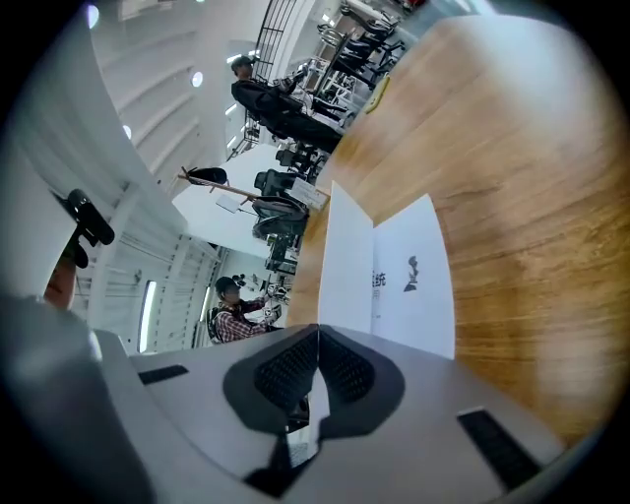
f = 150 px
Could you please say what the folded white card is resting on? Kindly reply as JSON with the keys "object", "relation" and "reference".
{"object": "folded white card", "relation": "on", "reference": "wooden table"}

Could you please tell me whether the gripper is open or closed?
The gripper looks closed or nearly closed, with its black fingertips close together.

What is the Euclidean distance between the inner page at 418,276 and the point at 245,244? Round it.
The inner page at 418,276 and the point at 245,244 are 339 cm apart.

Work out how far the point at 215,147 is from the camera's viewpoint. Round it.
Measured from the camera, the point at 215,147 is 428 cm away.

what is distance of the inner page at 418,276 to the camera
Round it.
The inner page at 418,276 has a depth from the camera of 15 cm.

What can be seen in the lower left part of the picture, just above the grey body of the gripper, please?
A person in a plaid shirt and dark cap

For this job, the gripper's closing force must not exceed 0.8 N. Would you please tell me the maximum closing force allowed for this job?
0.8 N

